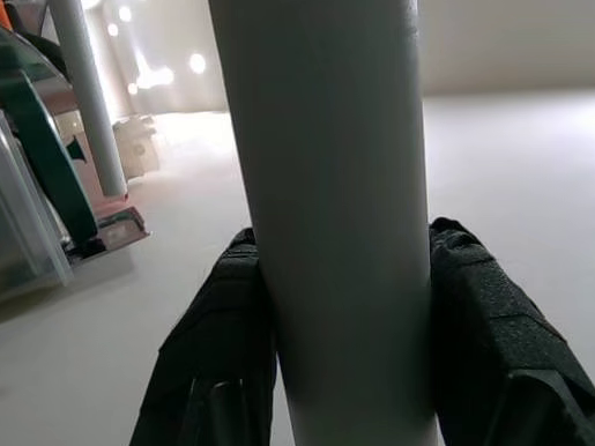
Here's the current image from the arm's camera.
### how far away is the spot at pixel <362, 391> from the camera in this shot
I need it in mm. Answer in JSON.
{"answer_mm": 75}

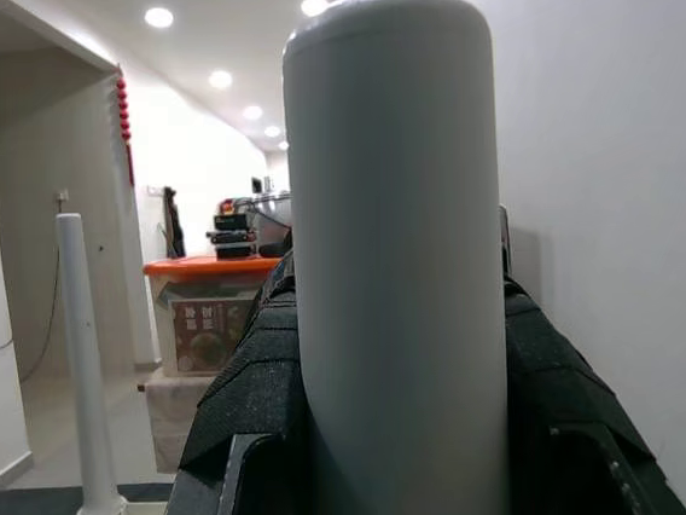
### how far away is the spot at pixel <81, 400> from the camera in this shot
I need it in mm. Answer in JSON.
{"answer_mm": 590}

